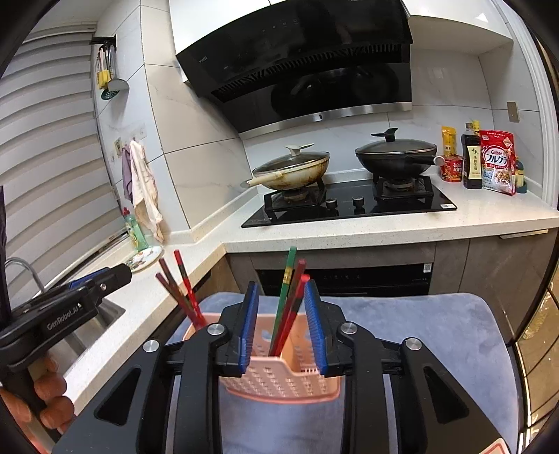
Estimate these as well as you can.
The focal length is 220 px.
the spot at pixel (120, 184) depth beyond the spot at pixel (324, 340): 732 mm
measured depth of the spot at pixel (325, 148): 1018 mm
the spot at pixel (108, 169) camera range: 789 mm
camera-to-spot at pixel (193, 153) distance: 788 mm
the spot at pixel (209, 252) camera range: 669 mm
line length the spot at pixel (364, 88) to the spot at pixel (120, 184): 1191 mm
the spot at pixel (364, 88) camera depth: 717 mm
